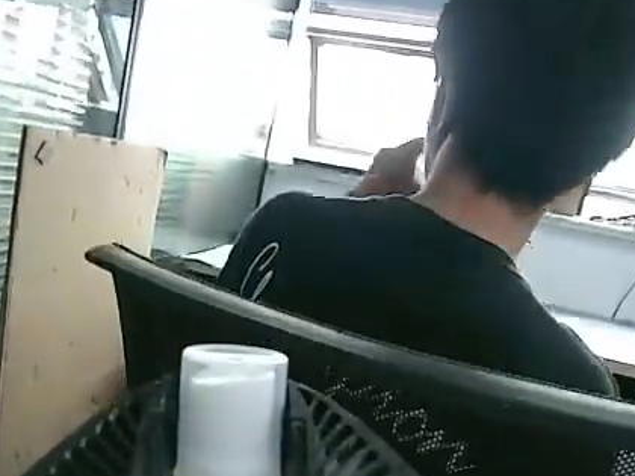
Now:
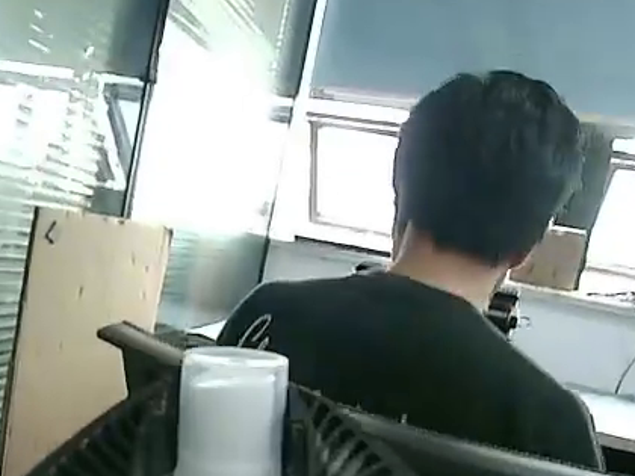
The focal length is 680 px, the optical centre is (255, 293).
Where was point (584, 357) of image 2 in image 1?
[584, 283]
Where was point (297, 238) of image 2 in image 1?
[296, 160]
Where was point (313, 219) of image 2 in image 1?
[313, 142]
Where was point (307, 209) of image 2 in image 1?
[307, 131]
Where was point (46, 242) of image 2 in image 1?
[35, 163]
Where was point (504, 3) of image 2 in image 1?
out of view
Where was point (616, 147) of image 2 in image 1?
hidden
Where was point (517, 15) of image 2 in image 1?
out of view
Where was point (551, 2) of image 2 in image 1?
out of view
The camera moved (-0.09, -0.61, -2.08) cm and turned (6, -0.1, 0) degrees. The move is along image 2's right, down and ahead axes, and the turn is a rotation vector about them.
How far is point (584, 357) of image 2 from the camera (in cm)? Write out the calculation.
Same point in image 1: (584, 283)
Lens distortion: small
Without the rotation = (584, 283) rotated by (-6, 0.1, 0) degrees = (587, 354)
Parallax in x = 587 - 584 = 3 px, too small to triangulate
Estimated depth ≈ 187.9 cm
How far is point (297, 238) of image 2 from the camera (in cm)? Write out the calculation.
Same point in image 1: (296, 160)
Lens distortion: small
Without the rotation = (296, 160) rotated by (-6, 0.1, 0) degrees = (297, 233)
Parallax in y = 233 - 238 = -5 px, too small to triangulate
Estimated depth ≈ 220.4 cm
